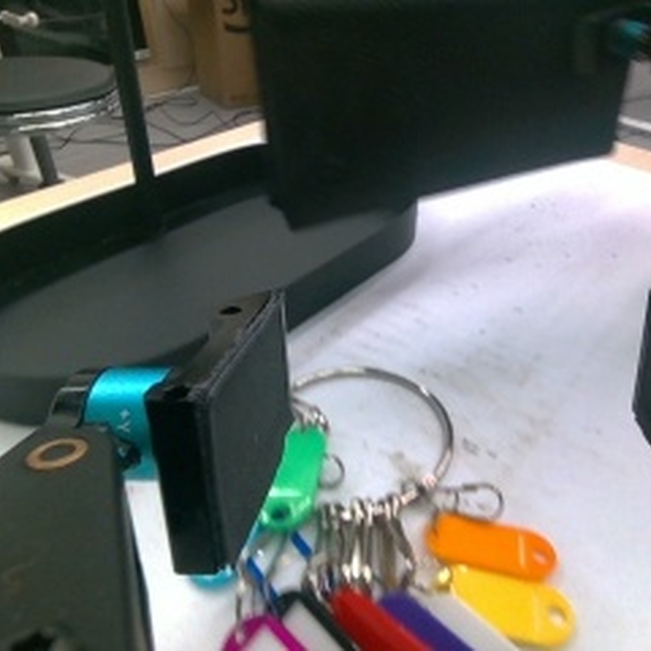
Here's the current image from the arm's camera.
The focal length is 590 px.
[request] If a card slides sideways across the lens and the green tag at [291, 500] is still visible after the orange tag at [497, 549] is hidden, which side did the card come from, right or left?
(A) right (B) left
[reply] A
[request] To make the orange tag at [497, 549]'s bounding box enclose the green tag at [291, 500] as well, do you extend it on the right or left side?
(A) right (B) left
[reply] B
